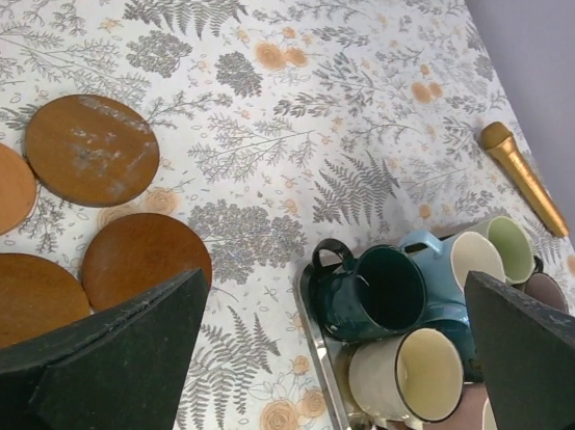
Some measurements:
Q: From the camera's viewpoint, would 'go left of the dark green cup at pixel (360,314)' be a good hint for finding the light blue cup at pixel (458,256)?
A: no
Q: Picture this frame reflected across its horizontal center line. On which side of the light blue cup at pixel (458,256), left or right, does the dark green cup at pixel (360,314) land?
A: left
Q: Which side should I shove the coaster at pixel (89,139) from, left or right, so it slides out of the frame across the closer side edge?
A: right
